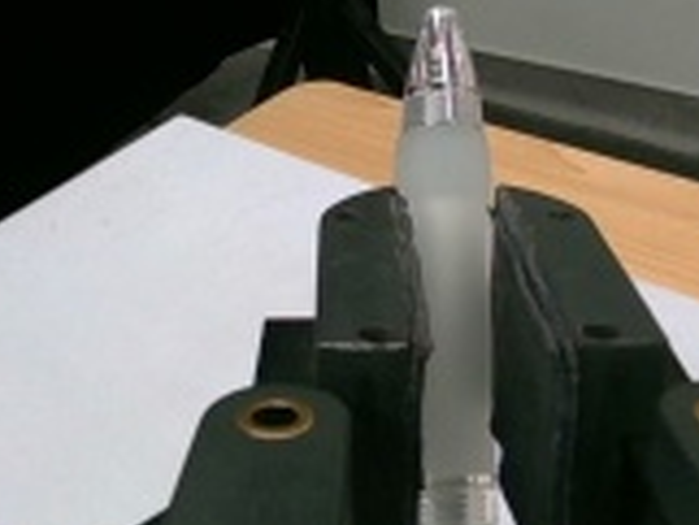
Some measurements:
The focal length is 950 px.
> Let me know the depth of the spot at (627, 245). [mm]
411 mm.
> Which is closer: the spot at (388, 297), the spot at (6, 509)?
The spot at (388, 297).
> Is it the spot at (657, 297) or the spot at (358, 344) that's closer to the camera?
The spot at (358, 344).
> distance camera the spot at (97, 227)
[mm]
467 mm.
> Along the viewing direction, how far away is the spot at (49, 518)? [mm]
324 mm.
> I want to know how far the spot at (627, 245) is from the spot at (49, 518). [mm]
256 mm.
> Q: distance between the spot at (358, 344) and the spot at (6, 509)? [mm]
293 mm.
